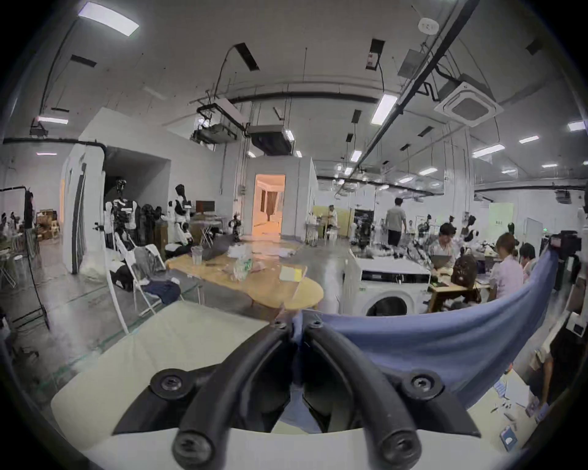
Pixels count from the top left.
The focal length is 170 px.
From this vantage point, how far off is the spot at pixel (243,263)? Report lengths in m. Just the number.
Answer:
0.98
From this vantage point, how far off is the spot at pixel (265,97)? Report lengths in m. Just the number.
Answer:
2.94
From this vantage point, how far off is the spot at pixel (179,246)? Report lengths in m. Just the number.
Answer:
2.83
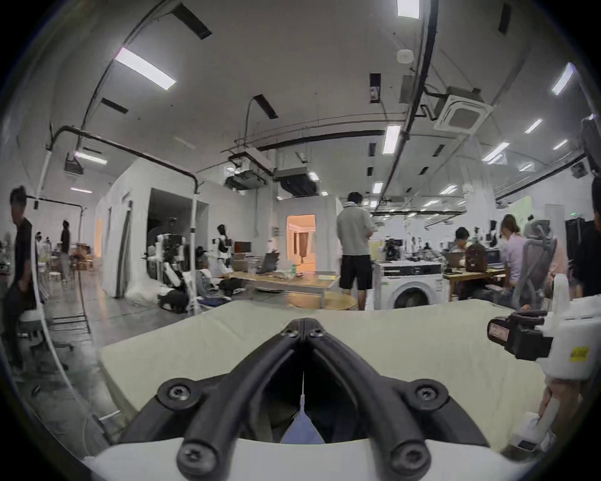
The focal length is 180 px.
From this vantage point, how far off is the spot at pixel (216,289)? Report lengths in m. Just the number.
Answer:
2.04
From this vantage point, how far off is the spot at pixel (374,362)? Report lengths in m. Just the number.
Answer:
0.50
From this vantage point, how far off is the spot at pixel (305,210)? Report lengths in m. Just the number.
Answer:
6.69
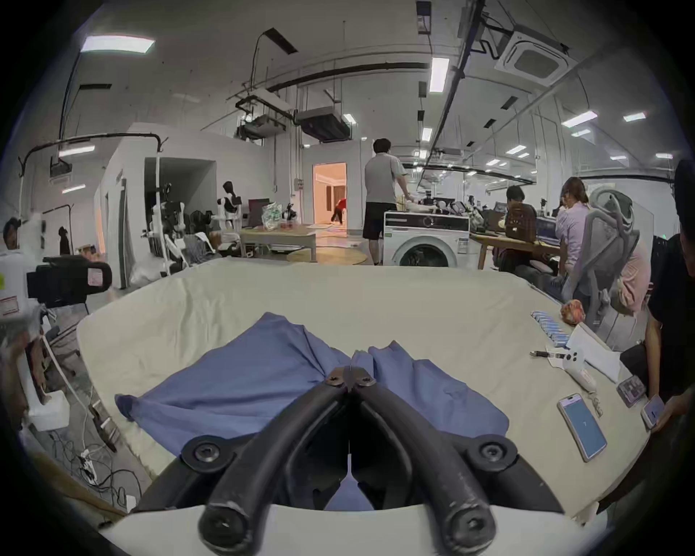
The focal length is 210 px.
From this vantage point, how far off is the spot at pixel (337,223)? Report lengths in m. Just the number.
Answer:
6.53
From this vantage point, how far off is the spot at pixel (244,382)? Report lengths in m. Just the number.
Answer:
0.30
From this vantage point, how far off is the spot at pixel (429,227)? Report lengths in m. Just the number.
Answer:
1.25
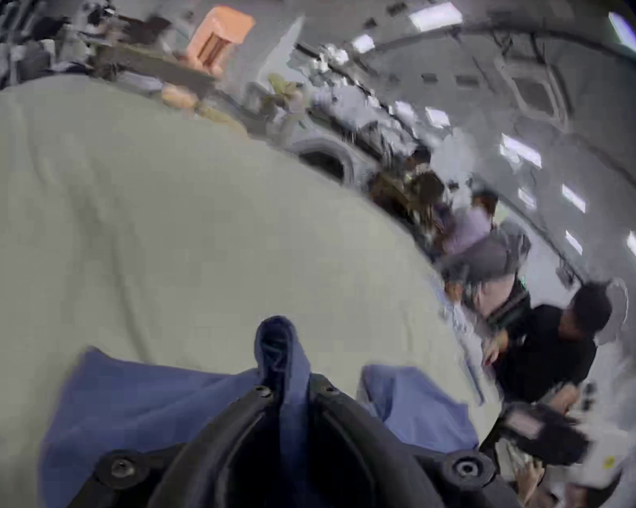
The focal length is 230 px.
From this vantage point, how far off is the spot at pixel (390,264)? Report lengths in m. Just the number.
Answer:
0.65
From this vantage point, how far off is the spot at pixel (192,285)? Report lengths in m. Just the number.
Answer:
0.20
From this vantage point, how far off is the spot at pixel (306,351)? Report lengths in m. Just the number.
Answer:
0.24
